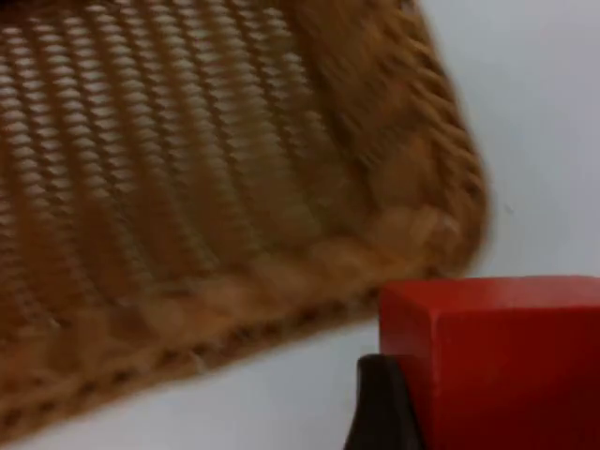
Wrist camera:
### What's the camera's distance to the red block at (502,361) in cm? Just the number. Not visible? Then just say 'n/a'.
8.3

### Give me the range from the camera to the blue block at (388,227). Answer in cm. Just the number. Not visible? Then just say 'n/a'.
n/a

